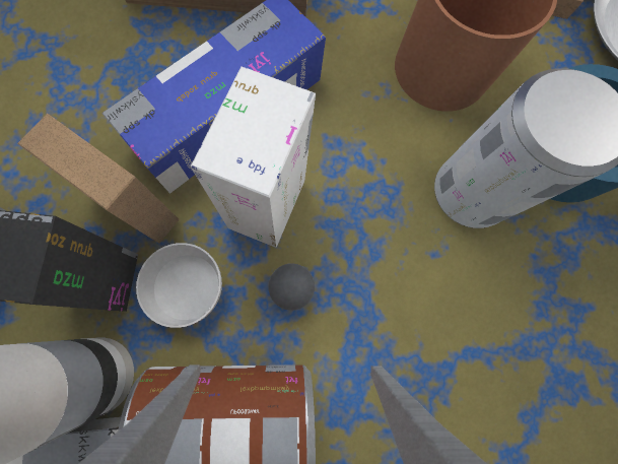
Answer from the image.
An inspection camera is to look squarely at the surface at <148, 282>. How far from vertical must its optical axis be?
76 degrees
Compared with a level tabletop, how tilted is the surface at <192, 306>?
0 degrees
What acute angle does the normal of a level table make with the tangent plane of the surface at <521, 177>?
0 degrees
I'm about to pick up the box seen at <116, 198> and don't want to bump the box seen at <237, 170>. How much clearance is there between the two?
0.04 m
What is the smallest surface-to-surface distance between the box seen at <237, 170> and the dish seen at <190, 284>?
0.03 m
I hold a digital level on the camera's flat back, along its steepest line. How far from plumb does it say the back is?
76 degrees
